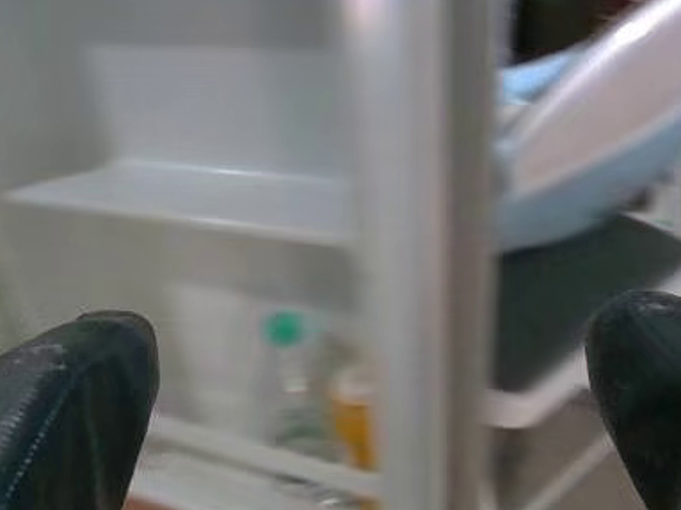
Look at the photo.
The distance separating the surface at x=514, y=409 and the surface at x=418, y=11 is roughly 37.9 cm.
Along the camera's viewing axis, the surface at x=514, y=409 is 65.2 cm out.
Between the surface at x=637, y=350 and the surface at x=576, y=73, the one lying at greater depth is the surface at x=576, y=73.
